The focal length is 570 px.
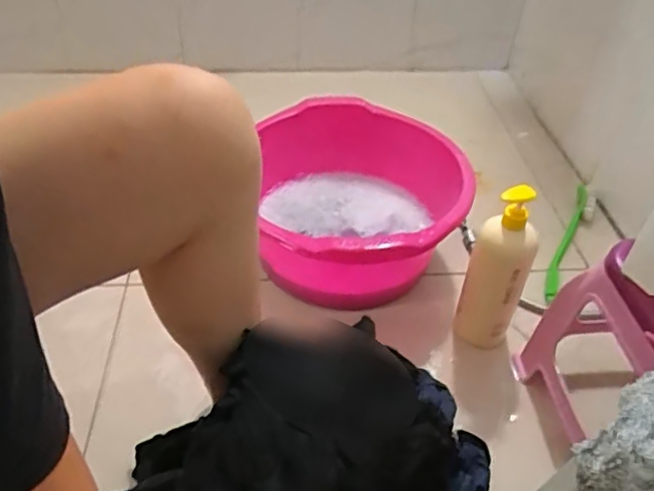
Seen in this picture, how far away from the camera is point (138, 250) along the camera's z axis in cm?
44.0

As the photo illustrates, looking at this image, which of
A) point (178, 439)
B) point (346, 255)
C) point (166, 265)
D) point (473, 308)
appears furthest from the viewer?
point (473, 308)

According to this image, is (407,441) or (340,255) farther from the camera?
(340,255)

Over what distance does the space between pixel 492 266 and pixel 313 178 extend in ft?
1.337

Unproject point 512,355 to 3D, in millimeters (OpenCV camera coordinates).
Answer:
(286, 169, 883)

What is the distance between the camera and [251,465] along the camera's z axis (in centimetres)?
46.8

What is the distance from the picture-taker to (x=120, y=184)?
398 mm

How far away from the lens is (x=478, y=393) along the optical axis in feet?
3.021

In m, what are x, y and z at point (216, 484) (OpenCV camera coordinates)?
(-0.091, 0.197, 0.470)

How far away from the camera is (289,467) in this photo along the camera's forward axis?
467 millimetres

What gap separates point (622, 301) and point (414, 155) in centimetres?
46.1

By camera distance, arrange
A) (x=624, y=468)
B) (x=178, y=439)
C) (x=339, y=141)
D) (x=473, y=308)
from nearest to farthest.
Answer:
(x=624, y=468) < (x=178, y=439) < (x=473, y=308) < (x=339, y=141)

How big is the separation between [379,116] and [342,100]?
74 millimetres

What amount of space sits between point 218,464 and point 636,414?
14.22 inches

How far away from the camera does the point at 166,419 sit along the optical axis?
83.3cm

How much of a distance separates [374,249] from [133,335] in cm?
41.8

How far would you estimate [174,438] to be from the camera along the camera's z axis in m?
0.691

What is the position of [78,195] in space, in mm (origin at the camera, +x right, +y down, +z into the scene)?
(-172, -34, 396)

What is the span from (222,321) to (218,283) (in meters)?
0.054

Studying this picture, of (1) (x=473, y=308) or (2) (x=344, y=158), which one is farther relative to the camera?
(2) (x=344, y=158)

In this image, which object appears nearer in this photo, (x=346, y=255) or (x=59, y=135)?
(x=59, y=135)

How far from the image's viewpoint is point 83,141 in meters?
0.388

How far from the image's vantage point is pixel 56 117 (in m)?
0.382
